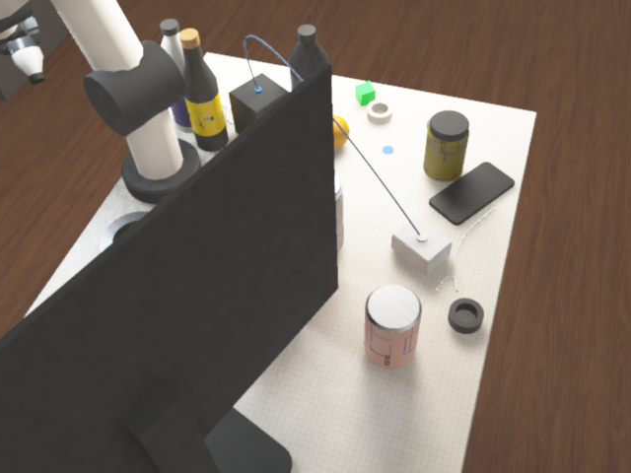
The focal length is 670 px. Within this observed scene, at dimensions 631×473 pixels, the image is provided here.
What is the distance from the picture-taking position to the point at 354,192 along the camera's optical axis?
1137 millimetres

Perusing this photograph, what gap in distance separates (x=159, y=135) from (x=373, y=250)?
38.7 cm

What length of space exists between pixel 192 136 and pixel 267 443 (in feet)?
2.015

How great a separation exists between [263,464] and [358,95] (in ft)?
2.337

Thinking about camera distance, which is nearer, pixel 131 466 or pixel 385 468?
pixel 131 466

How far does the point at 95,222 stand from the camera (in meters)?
1.123

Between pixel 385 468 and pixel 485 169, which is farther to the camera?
pixel 485 169

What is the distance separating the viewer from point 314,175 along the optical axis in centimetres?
68.6

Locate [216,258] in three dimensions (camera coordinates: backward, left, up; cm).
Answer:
(-60.9, 9.1, -2.0)

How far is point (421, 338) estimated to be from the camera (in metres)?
0.961

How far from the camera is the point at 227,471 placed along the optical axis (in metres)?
0.846

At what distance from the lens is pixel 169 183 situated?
1122 mm

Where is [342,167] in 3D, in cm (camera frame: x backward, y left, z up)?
(-117.5, -4.8, 12.3)

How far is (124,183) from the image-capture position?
1.174 m

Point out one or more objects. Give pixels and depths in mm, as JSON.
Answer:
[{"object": "can", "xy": [391, 325], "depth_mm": 850}, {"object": "phone", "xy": [471, 193], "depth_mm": 1114}, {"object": "jar", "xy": [446, 145], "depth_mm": 1069}]

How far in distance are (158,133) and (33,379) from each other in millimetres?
634

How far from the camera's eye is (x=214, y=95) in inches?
44.28

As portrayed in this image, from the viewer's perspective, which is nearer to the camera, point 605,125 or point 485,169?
point 485,169
